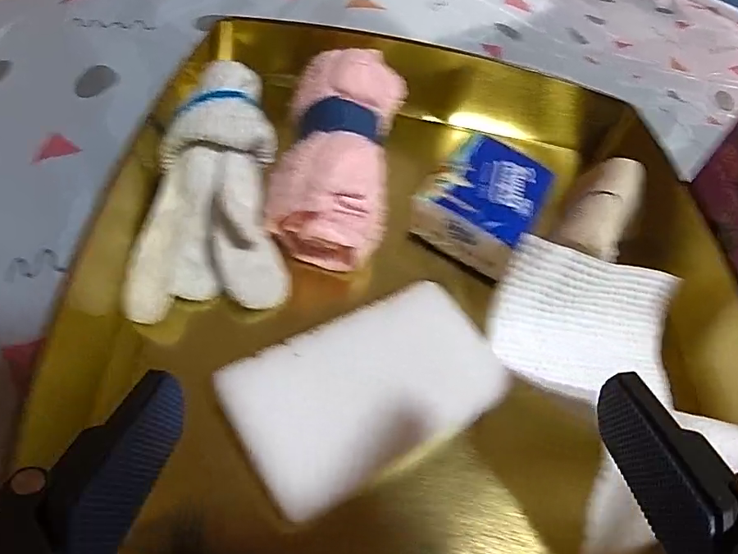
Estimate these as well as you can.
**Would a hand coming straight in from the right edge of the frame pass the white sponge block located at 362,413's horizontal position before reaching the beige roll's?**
no

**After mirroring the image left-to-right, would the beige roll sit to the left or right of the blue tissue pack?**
left

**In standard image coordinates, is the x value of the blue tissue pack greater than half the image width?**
yes

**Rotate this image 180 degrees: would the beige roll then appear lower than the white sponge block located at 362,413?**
yes

